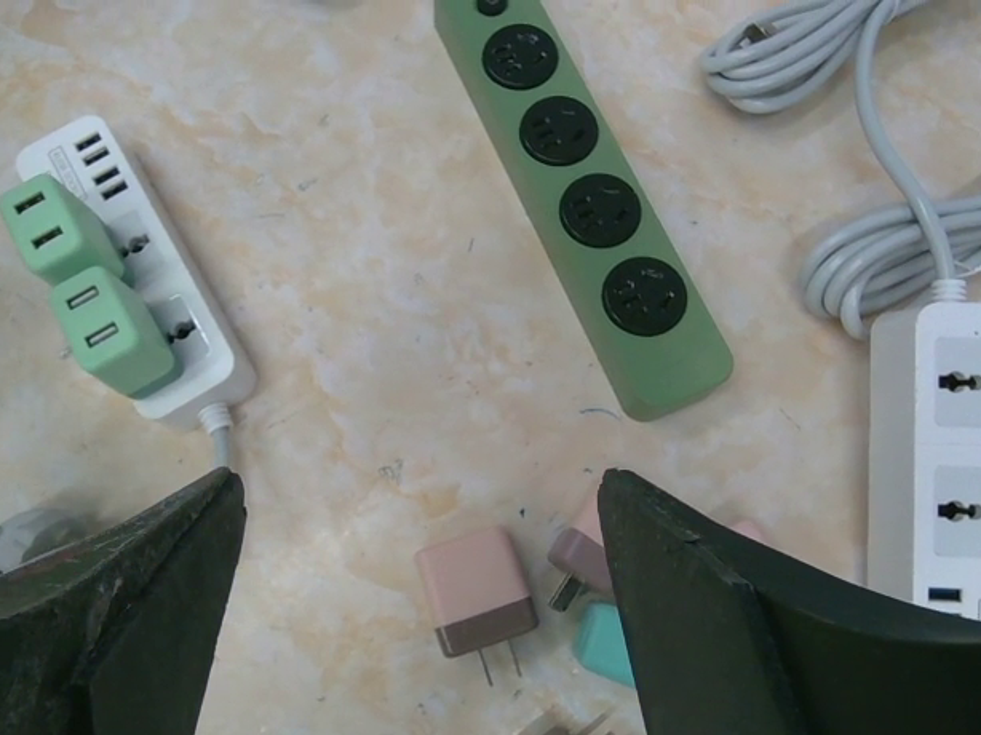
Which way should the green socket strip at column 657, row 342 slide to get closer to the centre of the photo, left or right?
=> left
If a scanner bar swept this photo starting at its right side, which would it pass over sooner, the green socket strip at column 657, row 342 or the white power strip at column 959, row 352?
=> the white power strip
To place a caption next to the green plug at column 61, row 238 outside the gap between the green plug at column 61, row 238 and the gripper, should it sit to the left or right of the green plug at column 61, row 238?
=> left
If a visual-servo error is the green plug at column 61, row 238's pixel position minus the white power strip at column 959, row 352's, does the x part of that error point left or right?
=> left
